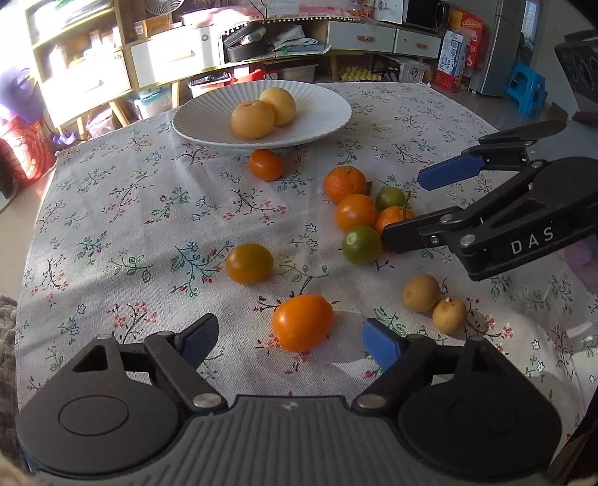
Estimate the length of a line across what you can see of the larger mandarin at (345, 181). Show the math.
Real span ≈ 3.9 cm
Endpoints: (323, 190), (364, 175)
Span in the image = √((364 − 323)² + (190 − 175)²) = 44 px
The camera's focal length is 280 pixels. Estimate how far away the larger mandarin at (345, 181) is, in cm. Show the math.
Distance = focal length × real span / span in the image = 280 × 3.9 / 44 = 24.8 cm
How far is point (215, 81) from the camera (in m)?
1.01
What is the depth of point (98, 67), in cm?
69.4
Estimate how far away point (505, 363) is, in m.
0.06
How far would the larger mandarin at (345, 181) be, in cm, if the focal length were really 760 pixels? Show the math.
Distance = focal length × real span / span in the image = 760 × 3.9 / 44 = 67.4 cm
